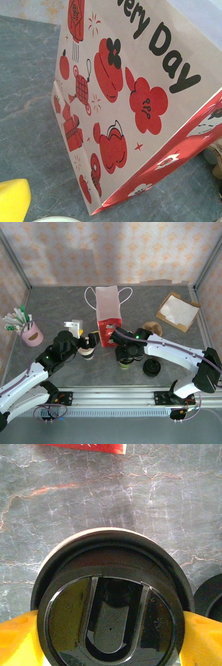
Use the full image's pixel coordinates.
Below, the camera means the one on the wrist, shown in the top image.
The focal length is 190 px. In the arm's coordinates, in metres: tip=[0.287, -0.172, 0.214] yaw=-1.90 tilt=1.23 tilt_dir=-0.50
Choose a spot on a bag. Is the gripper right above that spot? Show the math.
Bag: at (128, 91)
Going straight down, the gripper lands at: (82, 221)
Gap right in the picture ≈ 0.007 m
Gap up in the picture ≈ 0.075 m
Picture right, in the arm's axes = (cos(yaw), sin(yaw)) = (cos(-1.90), sin(-1.90)) = (-0.323, -0.946)
Picture up, in the arm's axes = (-sin(yaw), cos(yaw)) = (0.946, -0.323)
Move = gap right * picture right + gap up * picture up = 0.007 * (-0.323, -0.946) + 0.075 * (0.946, -0.323) = (0.069, -0.031) m
New position = tip + move = (0.287, -0.172) + (0.069, -0.031) = (0.356, -0.203) m
Distance to move = sqrt(0.069^2 + (-0.031)^2) = 0.076 m
Lined up (within 0.02 m)? 0.076 >= 0.02, so no
